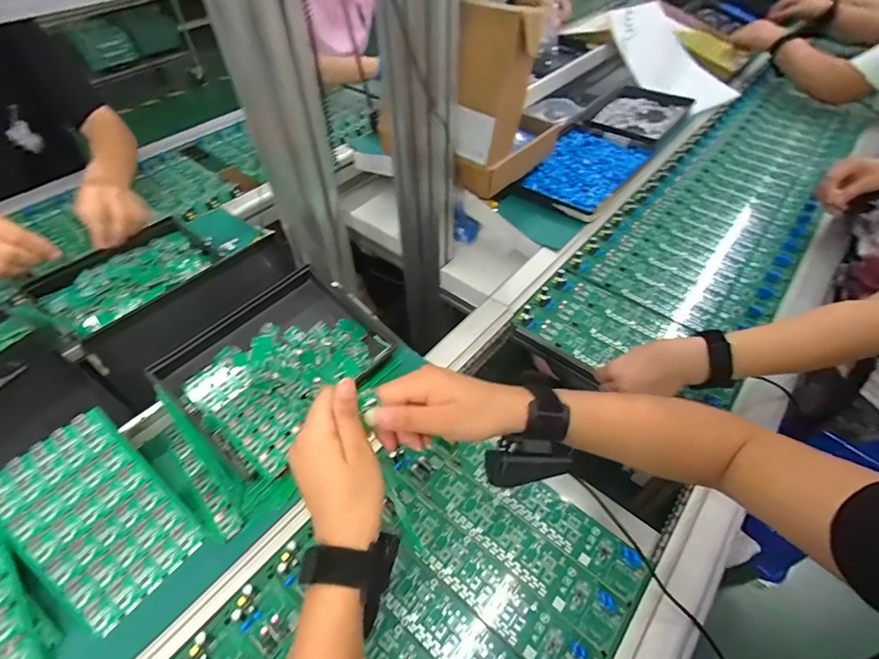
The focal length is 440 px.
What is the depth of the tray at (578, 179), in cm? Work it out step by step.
Edge pixels: (521, 186), (651, 152)
Physical size: about 26.4 cm
Size in the image = sqrt((651 - 521)^2 + (186 - 152)^2) = 134 px
Depth = focal length * physical size / size in the image = 440 * 26.4 / 134 = 86.7 cm
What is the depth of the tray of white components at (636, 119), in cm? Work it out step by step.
Edge pixels: (578, 124), (693, 101)
Physical size: about 26.3 cm
Size in the image = sqrt((693 - 578)^2 + (124 - 101)^2) = 117 px
Depth = focal length * physical size / size in the image = 440 * 26.3 / 117 = 98.9 cm
